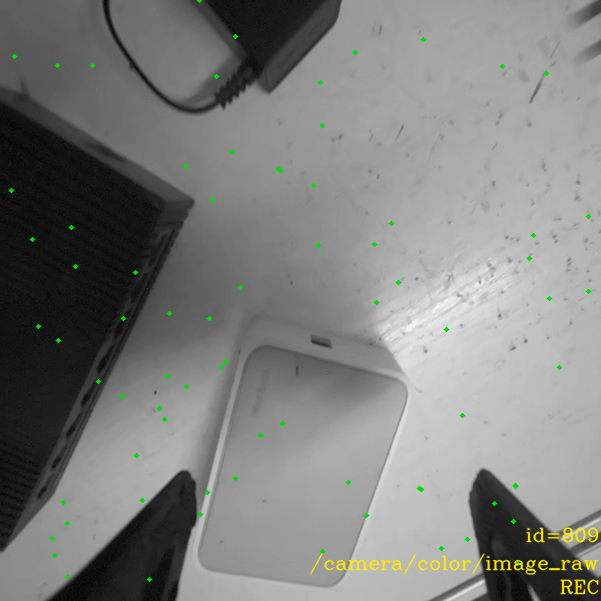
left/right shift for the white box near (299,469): left by 11 millimeters
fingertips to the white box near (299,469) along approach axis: 32 millimeters
